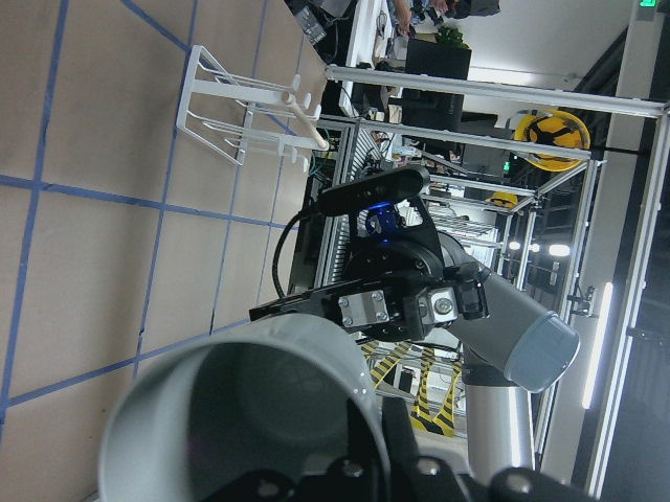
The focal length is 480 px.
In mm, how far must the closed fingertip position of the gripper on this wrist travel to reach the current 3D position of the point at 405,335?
156

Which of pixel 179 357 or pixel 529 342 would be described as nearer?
pixel 179 357

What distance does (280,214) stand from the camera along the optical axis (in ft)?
3.434

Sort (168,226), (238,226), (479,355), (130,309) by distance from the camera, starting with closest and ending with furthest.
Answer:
(479,355) < (130,309) < (168,226) < (238,226)

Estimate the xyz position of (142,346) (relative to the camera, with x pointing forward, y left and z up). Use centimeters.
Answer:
(68.7, 27.9, -13.7)

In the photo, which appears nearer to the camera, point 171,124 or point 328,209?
point 328,209

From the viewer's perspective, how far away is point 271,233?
1.026m

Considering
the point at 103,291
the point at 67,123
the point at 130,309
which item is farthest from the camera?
the point at 130,309

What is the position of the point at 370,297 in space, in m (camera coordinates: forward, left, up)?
(0.309, -0.019, -0.030)

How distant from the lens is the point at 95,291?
0.578m

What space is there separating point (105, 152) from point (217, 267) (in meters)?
0.329

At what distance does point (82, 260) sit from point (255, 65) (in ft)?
1.515

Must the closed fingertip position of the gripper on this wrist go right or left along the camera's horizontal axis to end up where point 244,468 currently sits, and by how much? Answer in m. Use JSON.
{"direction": "left", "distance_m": 0.048}

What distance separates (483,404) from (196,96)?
1.813ft

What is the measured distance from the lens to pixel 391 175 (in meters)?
0.333

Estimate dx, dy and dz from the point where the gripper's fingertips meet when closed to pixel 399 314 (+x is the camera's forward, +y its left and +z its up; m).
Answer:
(0.160, -0.028, 0.016)

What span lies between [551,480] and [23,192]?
0.510 metres

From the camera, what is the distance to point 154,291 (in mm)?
685

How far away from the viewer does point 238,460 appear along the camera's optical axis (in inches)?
7.34

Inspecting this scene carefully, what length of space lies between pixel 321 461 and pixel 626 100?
1223mm

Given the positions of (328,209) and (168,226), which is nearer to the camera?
(328,209)

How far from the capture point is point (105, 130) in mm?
544

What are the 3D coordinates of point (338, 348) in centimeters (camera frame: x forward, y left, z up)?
(15.3, 0.0, -3.1)

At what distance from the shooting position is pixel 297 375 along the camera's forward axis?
0.206 m

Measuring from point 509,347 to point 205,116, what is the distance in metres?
0.543

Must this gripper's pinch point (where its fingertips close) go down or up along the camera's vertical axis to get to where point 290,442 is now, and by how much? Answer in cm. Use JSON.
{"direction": "down", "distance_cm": 2.1}

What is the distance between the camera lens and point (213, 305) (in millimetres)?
852
